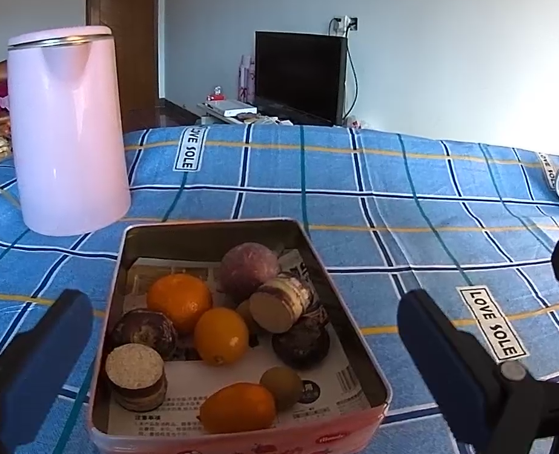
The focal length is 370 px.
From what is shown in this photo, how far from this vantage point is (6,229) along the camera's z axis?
0.333 meters

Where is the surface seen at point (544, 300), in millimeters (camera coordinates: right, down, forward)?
(266, 81, 297)

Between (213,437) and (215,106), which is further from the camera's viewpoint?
(215,106)

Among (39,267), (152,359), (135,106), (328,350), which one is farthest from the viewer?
(135,106)

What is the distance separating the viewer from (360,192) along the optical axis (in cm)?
47.6

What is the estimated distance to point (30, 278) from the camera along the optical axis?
27.4 centimetres

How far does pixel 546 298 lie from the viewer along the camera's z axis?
300mm

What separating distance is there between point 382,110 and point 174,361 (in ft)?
5.541

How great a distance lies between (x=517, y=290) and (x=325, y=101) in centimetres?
159.5

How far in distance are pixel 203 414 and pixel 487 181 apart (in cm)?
52.0

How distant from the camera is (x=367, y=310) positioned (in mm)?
293

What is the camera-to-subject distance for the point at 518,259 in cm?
36.2

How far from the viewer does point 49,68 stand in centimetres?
26.8

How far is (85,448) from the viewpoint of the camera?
16.1 centimetres

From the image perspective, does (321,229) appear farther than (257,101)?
No

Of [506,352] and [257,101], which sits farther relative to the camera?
[257,101]

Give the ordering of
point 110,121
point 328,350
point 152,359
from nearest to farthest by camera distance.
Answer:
point 152,359 < point 328,350 < point 110,121

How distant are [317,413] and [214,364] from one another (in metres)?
0.071

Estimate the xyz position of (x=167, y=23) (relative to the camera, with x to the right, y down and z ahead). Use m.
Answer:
(-1.288, -2.380, 3.727)

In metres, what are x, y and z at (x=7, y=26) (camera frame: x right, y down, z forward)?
(-2.845, -2.055, 2.685)

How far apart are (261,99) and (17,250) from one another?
207.9 cm

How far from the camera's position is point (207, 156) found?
490 millimetres

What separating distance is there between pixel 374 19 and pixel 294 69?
529 millimetres
